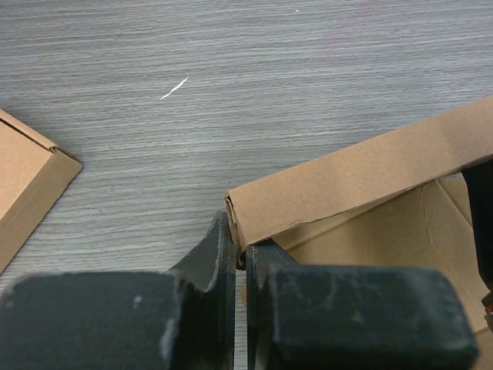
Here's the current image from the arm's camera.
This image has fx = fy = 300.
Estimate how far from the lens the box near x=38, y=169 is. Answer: ~0.174 m.
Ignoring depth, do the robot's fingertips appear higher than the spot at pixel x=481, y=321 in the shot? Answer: Yes.
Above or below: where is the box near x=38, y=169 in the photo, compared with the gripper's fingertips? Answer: Above.
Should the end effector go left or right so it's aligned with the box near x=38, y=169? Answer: Left.
